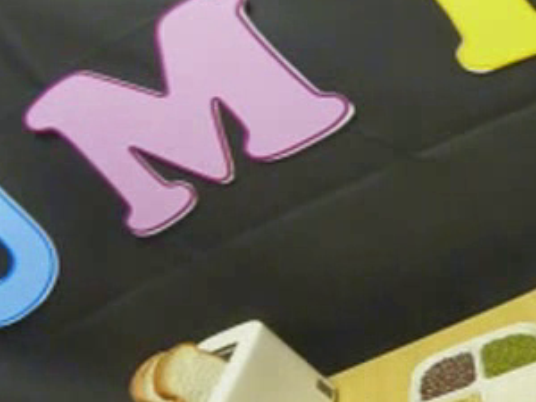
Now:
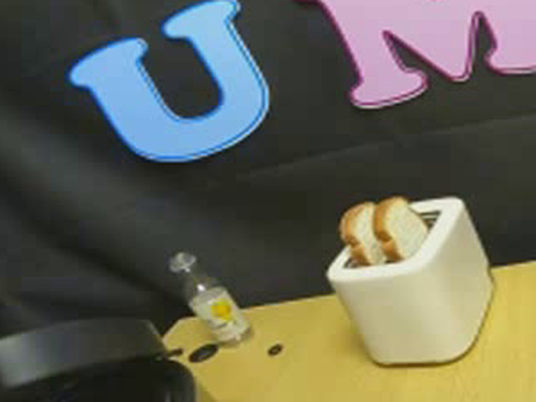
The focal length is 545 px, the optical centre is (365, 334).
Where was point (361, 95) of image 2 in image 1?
[136, 223]
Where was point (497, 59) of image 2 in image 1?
[255, 147]
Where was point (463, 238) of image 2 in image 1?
[268, 366]
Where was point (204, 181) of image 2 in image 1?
[39, 337]
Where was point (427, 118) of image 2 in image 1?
[212, 231]
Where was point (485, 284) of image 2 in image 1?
out of view
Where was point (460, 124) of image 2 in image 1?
[247, 228]
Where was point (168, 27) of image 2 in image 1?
out of view
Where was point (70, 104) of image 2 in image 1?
out of view
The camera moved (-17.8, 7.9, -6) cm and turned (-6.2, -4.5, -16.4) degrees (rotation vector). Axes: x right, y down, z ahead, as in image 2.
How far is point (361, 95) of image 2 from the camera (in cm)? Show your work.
Match in image 1: (136, 223)
Lens distortion: too large to triangulate
Depth ~ 70.7 cm
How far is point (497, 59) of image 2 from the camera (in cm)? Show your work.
Match in image 1: (255, 147)
Lens distortion: too large to triangulate
Depth ~ 62.9 cm
